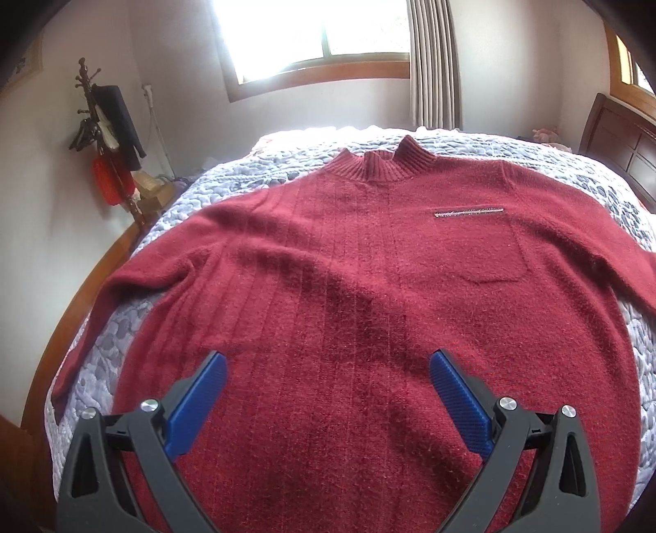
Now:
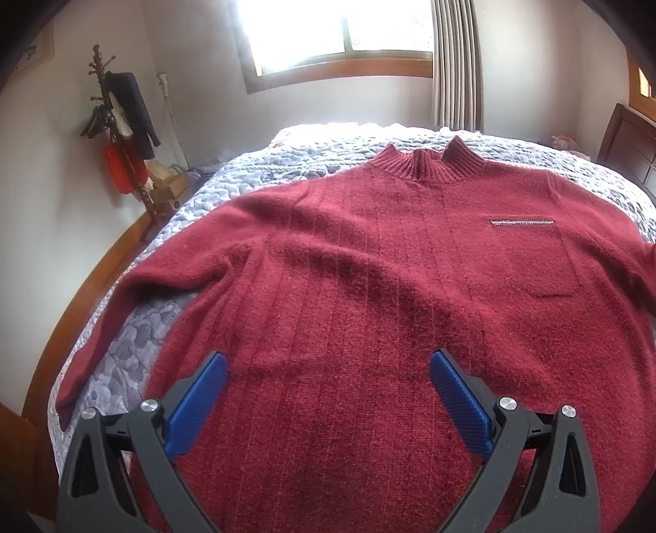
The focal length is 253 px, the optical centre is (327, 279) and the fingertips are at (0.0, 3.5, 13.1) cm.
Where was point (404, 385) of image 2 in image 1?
[326, 364]
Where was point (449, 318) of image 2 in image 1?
[370, 304]
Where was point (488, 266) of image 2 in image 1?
[423, 256]
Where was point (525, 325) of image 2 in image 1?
[457, 310]
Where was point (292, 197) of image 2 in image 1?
[250, 205]
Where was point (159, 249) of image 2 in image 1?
[136, 256]
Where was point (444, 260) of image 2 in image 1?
[378, 253]
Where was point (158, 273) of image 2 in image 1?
[134, 276]
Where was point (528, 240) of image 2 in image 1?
[472, 229]
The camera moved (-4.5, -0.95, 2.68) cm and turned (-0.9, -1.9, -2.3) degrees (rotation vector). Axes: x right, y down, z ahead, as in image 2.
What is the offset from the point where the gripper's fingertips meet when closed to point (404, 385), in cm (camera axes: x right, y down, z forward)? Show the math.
In image 1: (326, 364)
Lens distortion: too large to triangulate
Estimated depth ≈ 13.8 cm
Right of the camera ≈ 4.6 cm
Down from the camera ≈ 6.4 cm
Offset = (right, down, depth) - fingertips = (4.6, 6.4, 13.8) - (0.0, 3.5, 13.1) = (4.6, 2.9, 0.7) cm
Would closing now pinch that exact spot? no
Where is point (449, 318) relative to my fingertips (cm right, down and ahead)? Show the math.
In image 1: (370, 304)
Lens distortion: too large to triangulate
Estimated depth ≈ 15.6 cm
Right of the camera ≈ 8.3 cm
Down from the camera ≈ 2.7 cm
Offset = (right, down, depth) - fingertips = (8.3, 2.7, 15.6) - (0.0, 3.5, 13.1) = (8.3, -0.8, 2.5) cm
Would closing now pinch that exact spot? no
